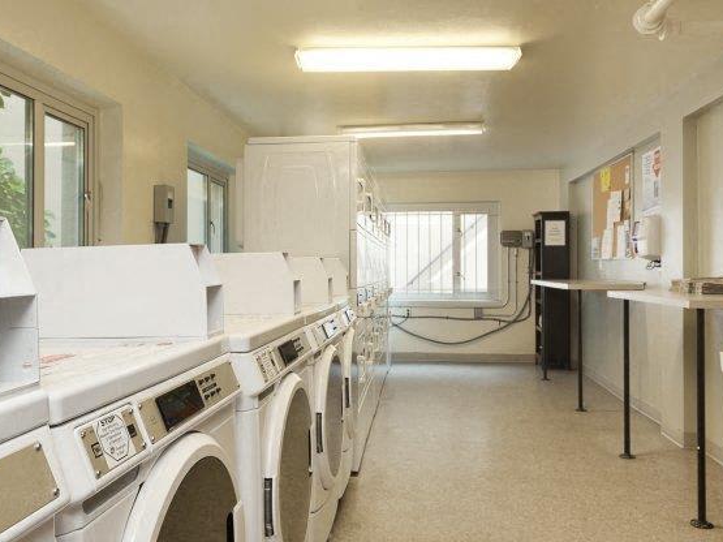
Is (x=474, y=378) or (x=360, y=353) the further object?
(x=474, y=378)

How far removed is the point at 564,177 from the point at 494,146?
1.63m

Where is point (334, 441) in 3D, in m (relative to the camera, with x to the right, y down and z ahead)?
(-0.11, 0.70, 2.39)

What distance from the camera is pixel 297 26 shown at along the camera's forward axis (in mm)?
2700

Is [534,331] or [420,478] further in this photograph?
[534,331]

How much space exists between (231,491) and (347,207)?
7.26 ft

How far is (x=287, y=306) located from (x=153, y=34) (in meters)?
1.69

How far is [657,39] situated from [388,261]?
4.12 metres

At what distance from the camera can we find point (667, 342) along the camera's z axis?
12.8 ft

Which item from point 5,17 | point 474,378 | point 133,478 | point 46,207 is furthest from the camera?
point 474,378

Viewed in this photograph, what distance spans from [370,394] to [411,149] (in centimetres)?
257

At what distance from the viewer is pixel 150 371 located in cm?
94

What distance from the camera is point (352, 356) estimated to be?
114 inches

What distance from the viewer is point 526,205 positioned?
7055 mm

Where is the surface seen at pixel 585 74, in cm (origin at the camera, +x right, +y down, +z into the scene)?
(130, -114, 344)

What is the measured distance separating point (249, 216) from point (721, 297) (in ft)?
7.72

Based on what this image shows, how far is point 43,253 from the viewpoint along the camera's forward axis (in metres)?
1.37

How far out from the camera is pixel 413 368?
6676 mm

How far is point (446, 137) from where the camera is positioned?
5.14 m

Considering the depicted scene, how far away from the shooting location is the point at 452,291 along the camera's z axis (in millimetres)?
7273

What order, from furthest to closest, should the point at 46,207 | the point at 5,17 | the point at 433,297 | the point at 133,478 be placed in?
the point at 433,297 > the point at 46,207 > the point at 5,17 > the point at 133,478

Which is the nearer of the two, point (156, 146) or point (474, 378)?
point (156, 146)

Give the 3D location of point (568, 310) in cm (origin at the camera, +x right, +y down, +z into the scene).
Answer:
(227, 44, 648)
